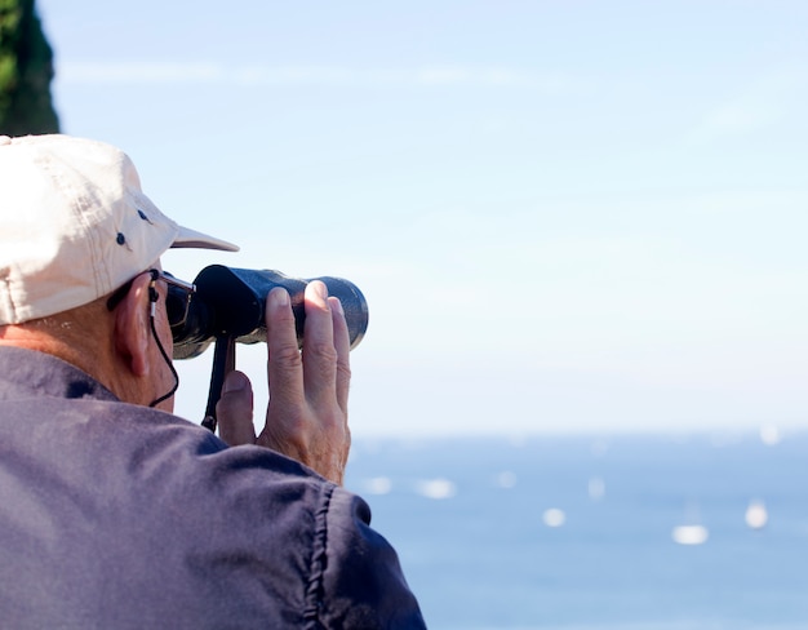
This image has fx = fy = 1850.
Would a 0.07 metres slot accommodate the black binoculars located at (244, 316) widthwise?
A) Yes
B) No
-> B)
I want to know how far the black binoculars located at (244, 316) is from the camera.
A) 1.56 metres
B) 2.52 metres
-> A)
Camera distance of the cap brim?
A) 2.55 metres
B) 1.42 metres
C) 4.57 metres
D) 8.19 metres
-> B)
